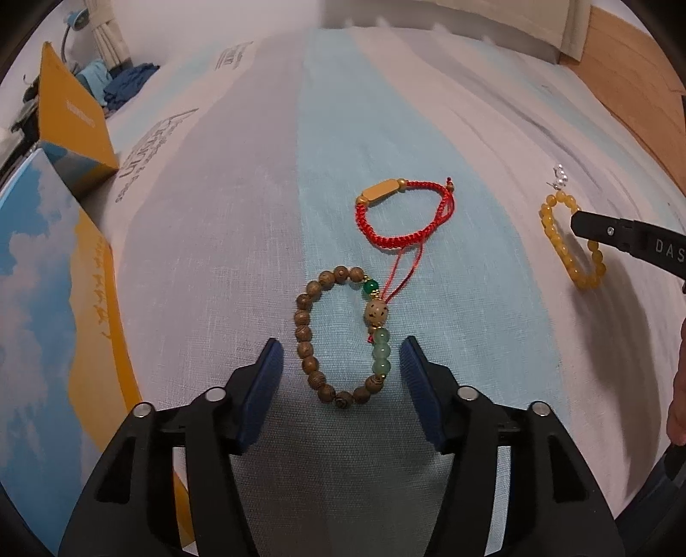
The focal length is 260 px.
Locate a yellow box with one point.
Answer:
(71,115)

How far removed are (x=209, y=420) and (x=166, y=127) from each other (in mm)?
453

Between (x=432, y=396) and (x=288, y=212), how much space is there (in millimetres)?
139

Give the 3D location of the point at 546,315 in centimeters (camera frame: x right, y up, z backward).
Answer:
(12.5, -2.1, -12.4)

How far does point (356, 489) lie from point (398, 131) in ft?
0.926

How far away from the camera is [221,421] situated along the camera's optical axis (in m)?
0.065

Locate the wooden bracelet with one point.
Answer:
(340, 338)

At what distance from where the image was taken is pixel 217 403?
0.068m

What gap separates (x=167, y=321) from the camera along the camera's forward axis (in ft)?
0.426

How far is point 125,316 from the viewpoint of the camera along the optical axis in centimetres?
13.1

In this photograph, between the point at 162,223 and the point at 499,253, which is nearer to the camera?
the point at 499,253

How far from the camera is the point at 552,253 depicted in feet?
0.478

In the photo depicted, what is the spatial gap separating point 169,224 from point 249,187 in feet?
0.229

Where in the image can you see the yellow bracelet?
[557,239]

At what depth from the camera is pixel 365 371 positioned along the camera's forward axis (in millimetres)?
117

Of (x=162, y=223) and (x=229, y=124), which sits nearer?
(x=162, y=223)

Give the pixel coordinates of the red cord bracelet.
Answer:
[401,214]

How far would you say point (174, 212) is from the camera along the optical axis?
0.176m

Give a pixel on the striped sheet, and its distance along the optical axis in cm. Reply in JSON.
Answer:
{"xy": [240, 239], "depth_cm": 15.7}

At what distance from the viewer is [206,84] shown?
0.430m

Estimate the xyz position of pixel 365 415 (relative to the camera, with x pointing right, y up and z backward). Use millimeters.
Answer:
(11, -60, -107)

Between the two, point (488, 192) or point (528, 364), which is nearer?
point (528, 364)
